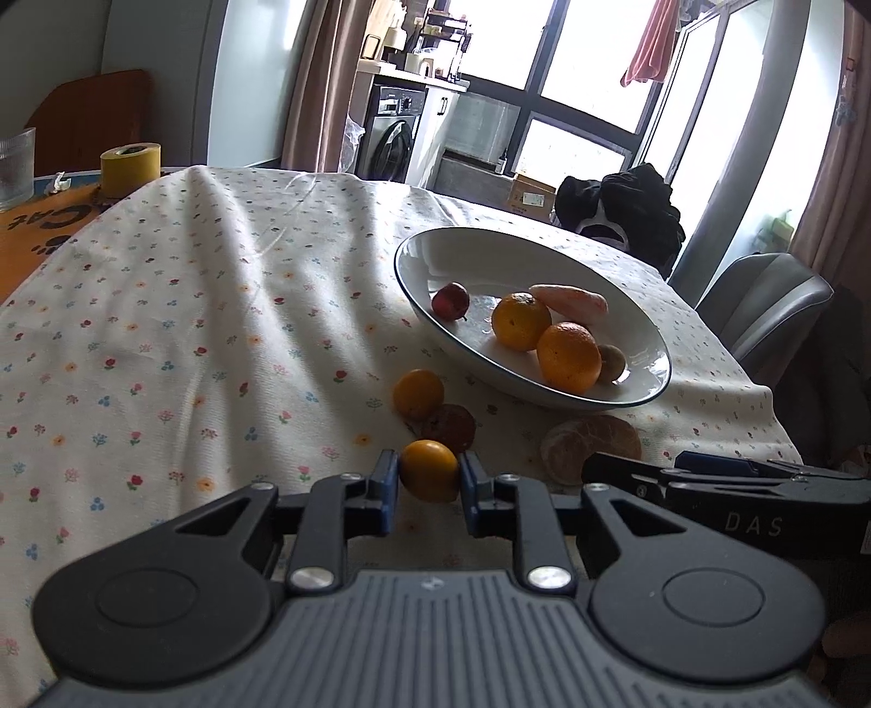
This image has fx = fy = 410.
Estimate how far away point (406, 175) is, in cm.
206.3
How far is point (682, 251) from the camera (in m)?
1.180
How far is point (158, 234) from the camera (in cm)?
27.8
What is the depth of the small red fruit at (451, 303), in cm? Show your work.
Actual size ~ 2.3 cm
Edges: (441, 288), (461, 317)
Size in the image = sqrt((461 - 441)**2 + (317 - 288)**2) = 35 px
Distance = focal length * actual size / size in the image = 410 * 2.3 / 35 = 26.9 cm
